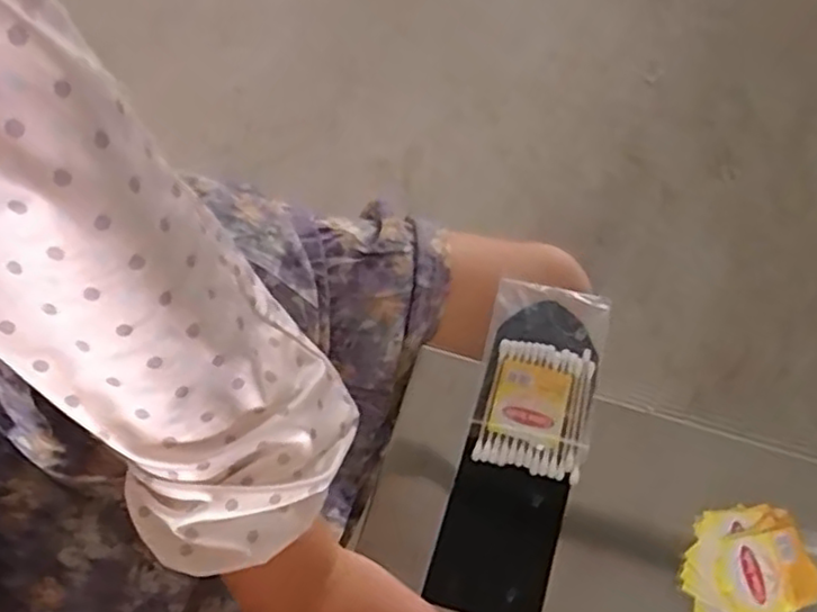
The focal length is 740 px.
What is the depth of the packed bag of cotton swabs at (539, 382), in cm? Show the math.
Endpoints: (566, 289), (529, 473)
Real span: about 10.6 cm
Apparent span = sqrt((566 - 529)^2 + (473 - 289)^2) = 188 px
Distance = focal length * real span / apparent span = 740 * 10.6 / 188 = 41.7 cm
